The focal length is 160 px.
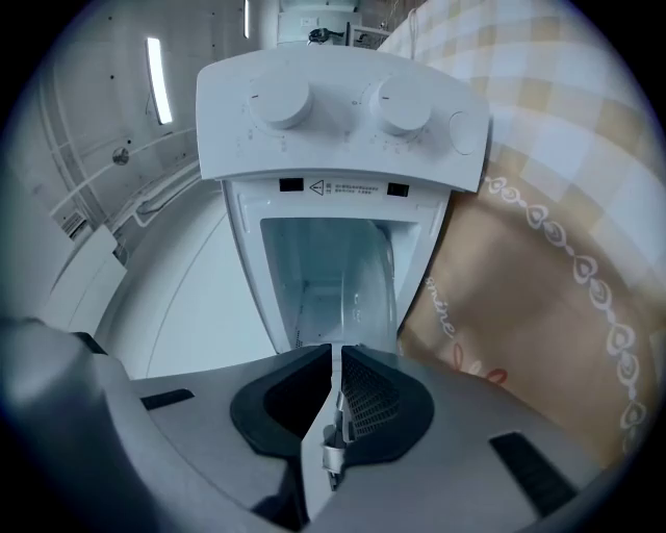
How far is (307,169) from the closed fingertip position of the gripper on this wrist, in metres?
0.125

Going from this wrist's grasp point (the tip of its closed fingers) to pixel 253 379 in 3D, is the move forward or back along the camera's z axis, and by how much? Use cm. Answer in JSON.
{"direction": "back", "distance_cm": 4.8}

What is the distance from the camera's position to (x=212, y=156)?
83 millimetres

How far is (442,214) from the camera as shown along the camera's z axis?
0.501 ft

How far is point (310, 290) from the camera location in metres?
0.481

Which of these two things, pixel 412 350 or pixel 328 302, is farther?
pixel 328 302

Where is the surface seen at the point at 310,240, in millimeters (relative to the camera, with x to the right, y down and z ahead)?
(-67, -79, 443)

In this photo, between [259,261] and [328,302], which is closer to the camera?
[259,261]

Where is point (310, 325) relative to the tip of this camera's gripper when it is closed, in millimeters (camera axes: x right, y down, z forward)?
(-51, 88, 270)

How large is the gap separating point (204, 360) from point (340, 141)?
45.03 inches

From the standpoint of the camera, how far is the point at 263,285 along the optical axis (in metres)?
0.193

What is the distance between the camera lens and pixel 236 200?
13.4cm

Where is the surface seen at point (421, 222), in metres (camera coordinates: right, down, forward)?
(0.098, -0.052, 0.158)

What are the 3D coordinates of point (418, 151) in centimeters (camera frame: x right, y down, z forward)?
(6.2, -8.6, 9.1)

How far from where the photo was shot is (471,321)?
0.130m

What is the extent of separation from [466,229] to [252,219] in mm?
227

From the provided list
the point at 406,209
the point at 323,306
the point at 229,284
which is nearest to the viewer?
the point at 406,209

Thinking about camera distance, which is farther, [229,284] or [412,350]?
[229,284]

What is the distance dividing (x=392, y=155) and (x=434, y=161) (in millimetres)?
36

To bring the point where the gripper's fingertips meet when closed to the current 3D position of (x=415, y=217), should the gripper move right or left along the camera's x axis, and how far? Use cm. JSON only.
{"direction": "right", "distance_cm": 9.5}

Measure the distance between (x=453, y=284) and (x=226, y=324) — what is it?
1.111 meters

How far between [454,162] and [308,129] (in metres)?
0.114

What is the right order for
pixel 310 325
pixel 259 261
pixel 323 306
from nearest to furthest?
pixel 259 261, pixel 310 325, pixel 323 306

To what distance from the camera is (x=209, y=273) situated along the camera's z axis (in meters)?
1.091

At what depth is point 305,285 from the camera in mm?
487

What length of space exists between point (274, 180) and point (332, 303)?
38.1cm

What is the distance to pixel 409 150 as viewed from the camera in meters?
0.091
